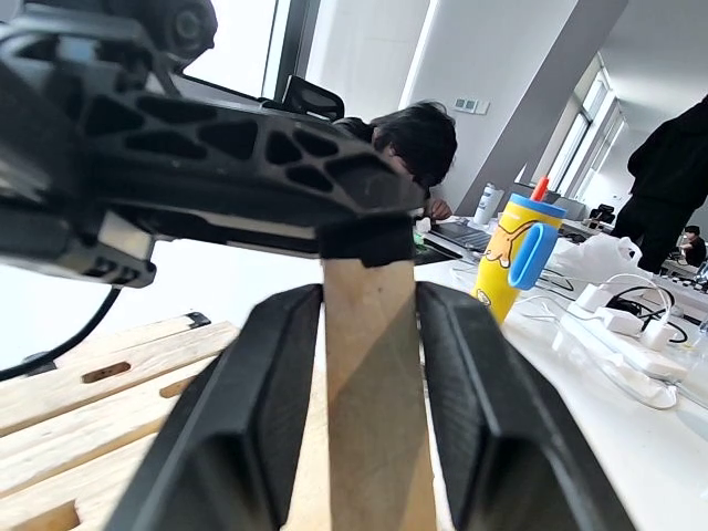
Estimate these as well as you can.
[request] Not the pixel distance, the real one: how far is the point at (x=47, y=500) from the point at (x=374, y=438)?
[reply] 178 millimeters.
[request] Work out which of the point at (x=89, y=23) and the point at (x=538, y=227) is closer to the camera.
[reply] The point at (x=89, y=23).
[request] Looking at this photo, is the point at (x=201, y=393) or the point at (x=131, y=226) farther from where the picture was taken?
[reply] The point at (x=131, y=226).
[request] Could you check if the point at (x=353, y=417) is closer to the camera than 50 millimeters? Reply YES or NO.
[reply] NO.
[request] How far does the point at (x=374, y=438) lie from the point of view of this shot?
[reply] 90 millimeters.
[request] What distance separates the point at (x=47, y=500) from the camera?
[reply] 157 millimeters.
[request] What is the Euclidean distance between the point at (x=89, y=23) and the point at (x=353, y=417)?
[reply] 143 millimeters.
